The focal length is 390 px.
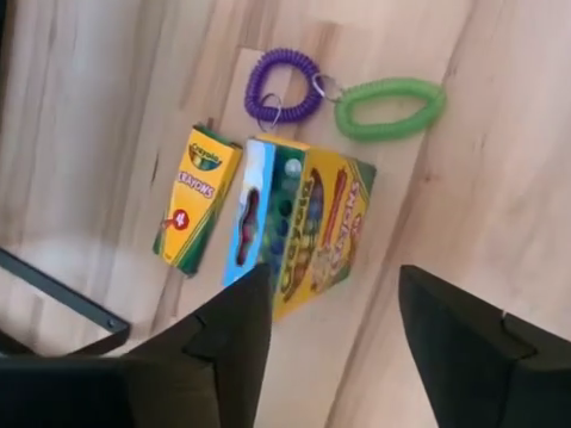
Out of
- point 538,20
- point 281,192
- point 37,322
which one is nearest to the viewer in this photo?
point 281,192

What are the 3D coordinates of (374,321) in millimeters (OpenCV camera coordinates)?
(56, 67, 238)

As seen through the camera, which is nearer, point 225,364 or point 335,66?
point 225,364

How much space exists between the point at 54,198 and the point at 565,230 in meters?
0.385

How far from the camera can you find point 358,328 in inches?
9.55

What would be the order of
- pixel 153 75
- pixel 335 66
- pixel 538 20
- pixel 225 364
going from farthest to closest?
pixel 153 75, pixel 335 66, pixel 538 20, pixel 225 364

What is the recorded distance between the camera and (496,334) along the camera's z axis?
0.207 feet

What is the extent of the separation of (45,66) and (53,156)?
78 mm

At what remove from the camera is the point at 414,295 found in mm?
90

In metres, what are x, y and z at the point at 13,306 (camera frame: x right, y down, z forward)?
(-0.265, 0.091, 0.385)

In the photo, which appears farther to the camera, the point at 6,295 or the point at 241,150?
the point at 6,295

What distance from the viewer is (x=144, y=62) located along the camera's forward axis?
298 millimetres

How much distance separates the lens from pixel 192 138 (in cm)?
26.9

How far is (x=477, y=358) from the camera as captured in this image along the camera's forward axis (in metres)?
0.065

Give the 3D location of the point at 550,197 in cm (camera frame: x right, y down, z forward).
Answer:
(13.9, -0.9, 19.5)

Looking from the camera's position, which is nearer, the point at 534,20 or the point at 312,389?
the point at 534,20

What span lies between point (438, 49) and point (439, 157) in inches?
2.39

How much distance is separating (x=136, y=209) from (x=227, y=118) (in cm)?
10.7

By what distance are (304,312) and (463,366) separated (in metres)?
0.192

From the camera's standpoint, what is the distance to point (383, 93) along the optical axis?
218 mm

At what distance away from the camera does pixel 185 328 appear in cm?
7.0

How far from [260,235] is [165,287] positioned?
192 mm

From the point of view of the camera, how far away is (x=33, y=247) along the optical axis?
1.204ft
